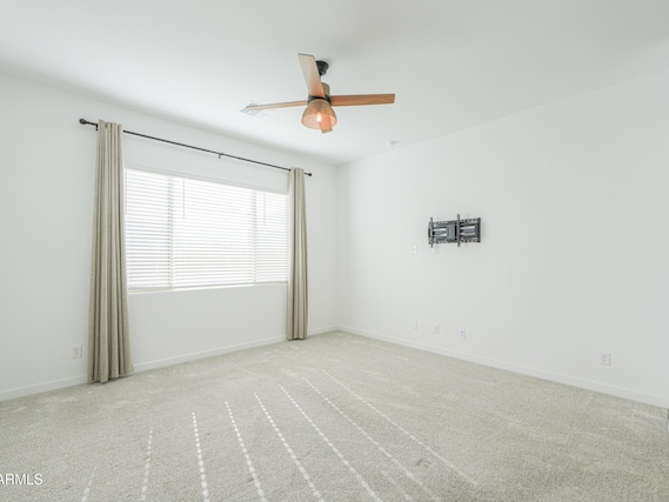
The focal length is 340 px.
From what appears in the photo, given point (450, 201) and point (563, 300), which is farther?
point (450, 201)

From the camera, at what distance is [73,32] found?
8.02 feet

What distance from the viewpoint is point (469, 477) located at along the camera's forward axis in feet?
6.47

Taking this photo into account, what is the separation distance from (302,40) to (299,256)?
3187mm

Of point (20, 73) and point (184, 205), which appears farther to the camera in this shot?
point (184, 205)

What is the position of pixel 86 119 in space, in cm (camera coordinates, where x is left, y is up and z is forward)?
(252, 134, 346)

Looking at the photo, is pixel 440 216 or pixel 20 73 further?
pixel 440 216

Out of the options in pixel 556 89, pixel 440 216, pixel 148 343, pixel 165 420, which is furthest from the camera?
pixel 440 216

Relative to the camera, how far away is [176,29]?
2.42 meters

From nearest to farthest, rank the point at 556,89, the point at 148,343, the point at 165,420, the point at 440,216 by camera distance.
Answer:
the point at 165,420, the point at 556,89, the point at 148,343, the point at 440,216

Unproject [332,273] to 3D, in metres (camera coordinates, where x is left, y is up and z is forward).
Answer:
(0.04, -0.39, 5.91)

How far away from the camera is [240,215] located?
480cm

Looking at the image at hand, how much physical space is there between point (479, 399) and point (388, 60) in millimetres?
3034

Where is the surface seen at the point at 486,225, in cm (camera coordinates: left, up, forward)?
(-182, 31, 408)

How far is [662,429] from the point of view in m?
2.51

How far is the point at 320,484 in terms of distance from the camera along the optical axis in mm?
1919

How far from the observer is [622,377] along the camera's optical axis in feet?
10.2

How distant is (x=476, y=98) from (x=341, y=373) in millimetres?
3206

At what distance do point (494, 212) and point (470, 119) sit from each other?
1118 mm

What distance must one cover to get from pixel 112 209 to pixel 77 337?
1.33 metres

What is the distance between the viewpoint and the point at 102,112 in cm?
357

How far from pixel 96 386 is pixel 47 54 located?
9.72 feet

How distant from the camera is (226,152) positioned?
4601mm
